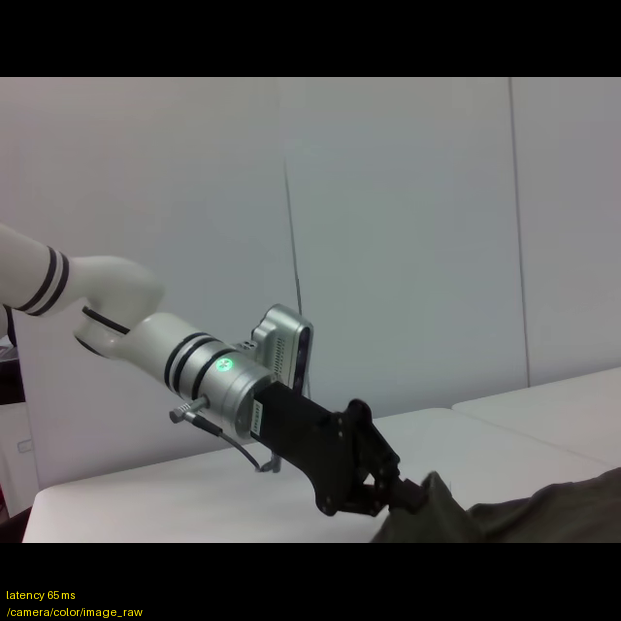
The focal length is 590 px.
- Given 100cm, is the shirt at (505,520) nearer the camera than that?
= yes
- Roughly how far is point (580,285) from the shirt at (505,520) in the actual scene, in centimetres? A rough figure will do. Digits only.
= 69
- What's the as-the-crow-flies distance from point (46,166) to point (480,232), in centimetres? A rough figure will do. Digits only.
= 68
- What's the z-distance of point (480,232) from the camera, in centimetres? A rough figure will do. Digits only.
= 101
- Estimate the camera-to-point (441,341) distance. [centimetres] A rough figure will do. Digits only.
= 101
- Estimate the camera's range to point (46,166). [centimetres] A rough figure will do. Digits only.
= 81
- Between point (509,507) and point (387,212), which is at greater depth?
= point (387,212)
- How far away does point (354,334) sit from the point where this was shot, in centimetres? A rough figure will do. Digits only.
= 96
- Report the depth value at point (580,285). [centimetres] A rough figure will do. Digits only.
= 107
